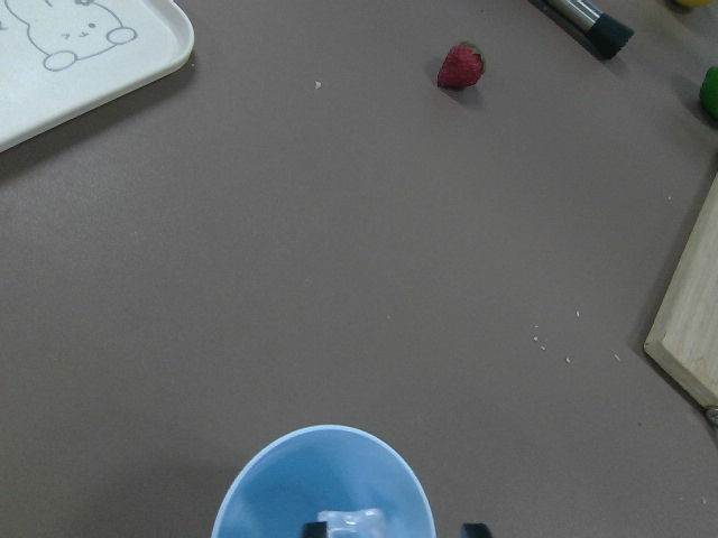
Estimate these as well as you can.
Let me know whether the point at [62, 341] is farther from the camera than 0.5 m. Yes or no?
no

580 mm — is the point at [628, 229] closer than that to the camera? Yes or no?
yes

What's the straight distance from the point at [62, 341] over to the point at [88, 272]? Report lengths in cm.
Straight line: 3.6 cm.

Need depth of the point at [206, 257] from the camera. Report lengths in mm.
281 mm, roughly.

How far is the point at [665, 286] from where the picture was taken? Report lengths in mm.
The camera is 401 mm from the point at [665, 286].

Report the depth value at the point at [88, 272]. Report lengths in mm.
256 mm.

